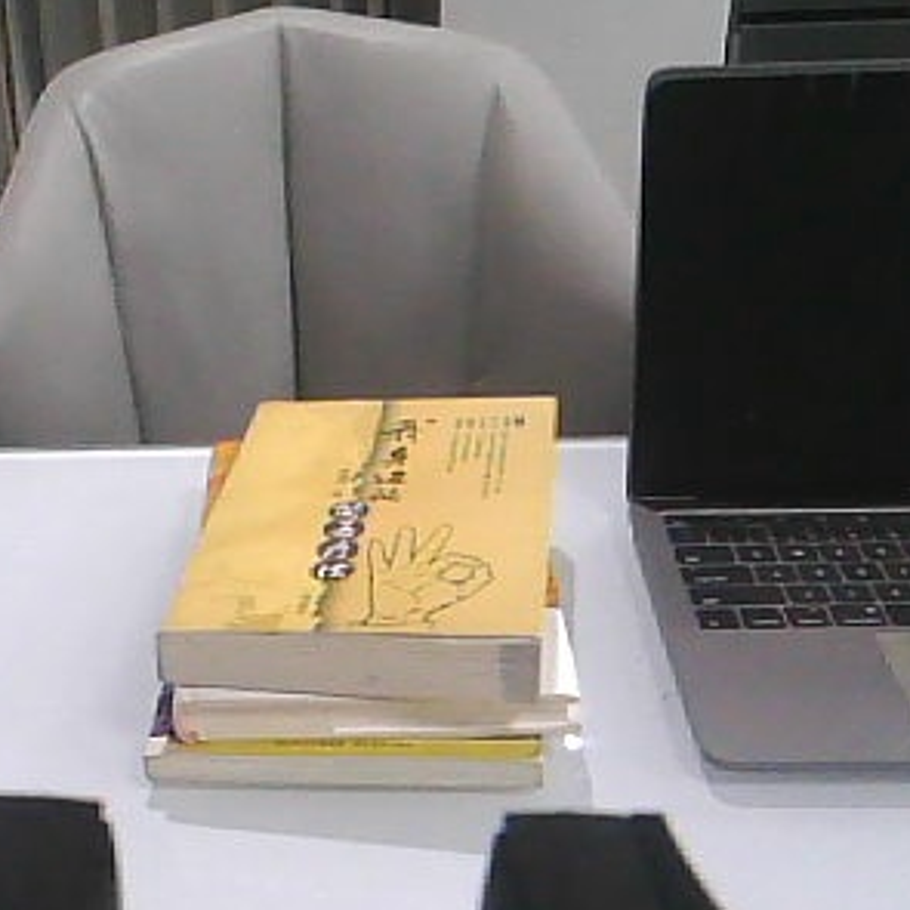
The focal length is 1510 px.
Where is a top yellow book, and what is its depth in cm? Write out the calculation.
Pixel: (365, 562)
Endpoints: (203, 536), (548, 551)
Size in pixels = √((548 − 203)² + (551 − 536)²) = 345 px
Actual size ≈ 14.4 cm
Distance from the camera = focal length × actual size ÷ size in pixels = 1510 × 14.4 ÷ 345 = 63.0 cm
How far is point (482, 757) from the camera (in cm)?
57.6
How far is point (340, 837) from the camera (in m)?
0.562
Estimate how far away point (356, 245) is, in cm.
107.7
